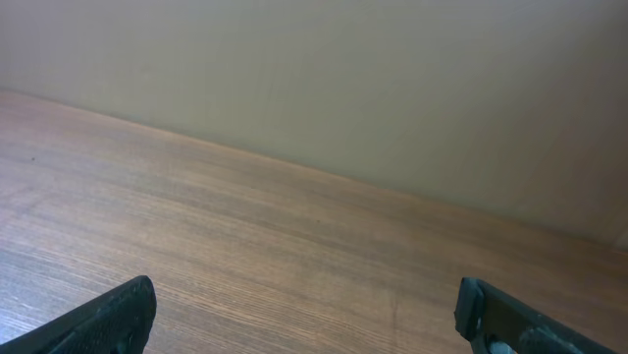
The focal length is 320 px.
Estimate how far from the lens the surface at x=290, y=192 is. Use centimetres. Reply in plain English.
The surface at x=290, y=192 appears at a camera distance of 53.4 centimetres.
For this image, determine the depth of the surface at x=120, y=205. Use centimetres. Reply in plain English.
The distance between the lens and the surface at x=120, y=205 is 41.3 centimetres.
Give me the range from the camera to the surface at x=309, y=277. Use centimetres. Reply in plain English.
The surface at x=309, y=277 has a depth from the camera of 36.3 centimetres.
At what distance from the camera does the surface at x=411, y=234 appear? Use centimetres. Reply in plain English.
The surface at x=411, y=234 sits 49.0 centimetres from the camera.
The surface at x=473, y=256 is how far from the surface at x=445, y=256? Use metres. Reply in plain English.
The estimated distance from the surface at x=473, y=256 to the surface at x=445, y=256 is 0.050 metres.
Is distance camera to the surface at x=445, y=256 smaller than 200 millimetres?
no
